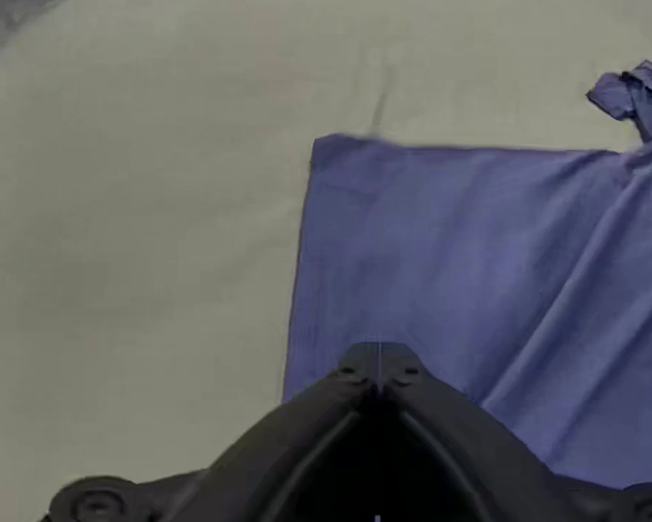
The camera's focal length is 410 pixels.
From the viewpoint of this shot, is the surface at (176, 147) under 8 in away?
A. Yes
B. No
B
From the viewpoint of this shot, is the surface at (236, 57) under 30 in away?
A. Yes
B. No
A
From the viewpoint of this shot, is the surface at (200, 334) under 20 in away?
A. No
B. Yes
B
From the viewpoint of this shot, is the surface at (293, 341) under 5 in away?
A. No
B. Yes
A
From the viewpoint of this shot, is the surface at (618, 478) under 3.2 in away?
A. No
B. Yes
A
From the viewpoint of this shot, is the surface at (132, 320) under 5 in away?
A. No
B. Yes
A
